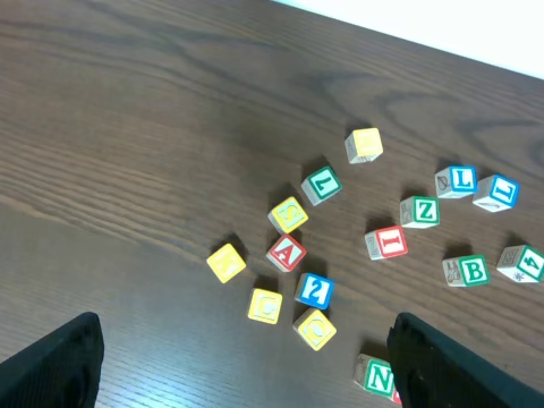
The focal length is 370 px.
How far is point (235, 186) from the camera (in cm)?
42.7
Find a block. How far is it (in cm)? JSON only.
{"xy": [314, 328], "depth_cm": 36.9}
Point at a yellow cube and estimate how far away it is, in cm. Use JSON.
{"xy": [264, 309], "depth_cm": 37.0}
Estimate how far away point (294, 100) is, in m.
0.455
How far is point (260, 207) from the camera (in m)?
0.423
